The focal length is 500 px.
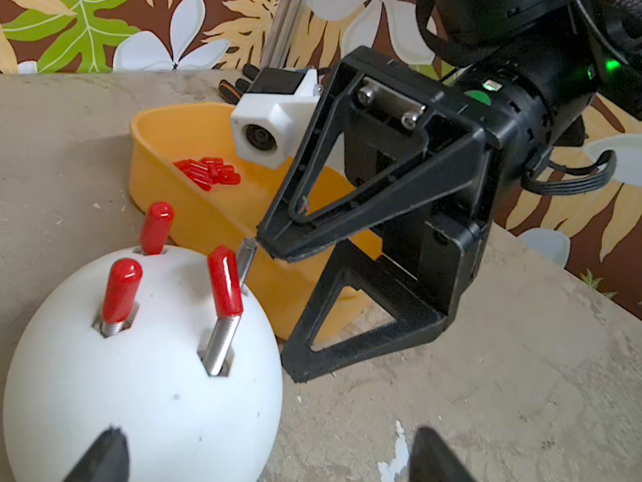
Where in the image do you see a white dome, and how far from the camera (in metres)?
[145, 431], 0.176 metres

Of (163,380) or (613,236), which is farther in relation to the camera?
(613,236)

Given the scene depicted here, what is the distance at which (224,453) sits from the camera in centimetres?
18.9

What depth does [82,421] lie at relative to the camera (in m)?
0.175

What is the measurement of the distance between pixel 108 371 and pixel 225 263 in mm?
54

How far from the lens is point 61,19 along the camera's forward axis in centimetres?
55.9

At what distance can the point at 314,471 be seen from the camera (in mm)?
309

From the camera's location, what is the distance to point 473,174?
0.176 metres

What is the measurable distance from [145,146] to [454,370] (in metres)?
0.300

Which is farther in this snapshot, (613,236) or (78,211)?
(613,236)

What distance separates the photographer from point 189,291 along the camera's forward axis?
0.641 feet

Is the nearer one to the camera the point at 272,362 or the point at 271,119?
the point at 272,362

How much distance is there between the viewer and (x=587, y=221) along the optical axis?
726 mm

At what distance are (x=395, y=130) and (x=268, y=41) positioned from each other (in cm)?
78.1

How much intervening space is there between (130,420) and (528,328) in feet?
1.472

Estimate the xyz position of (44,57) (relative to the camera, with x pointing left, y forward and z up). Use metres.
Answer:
(0.343, 0.570, 0.212)

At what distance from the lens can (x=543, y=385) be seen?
1.543ft

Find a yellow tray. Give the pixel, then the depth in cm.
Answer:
(140, 137), 38.1 cm

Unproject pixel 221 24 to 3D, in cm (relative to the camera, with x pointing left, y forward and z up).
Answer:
(16.5, 77.9, 33.5)
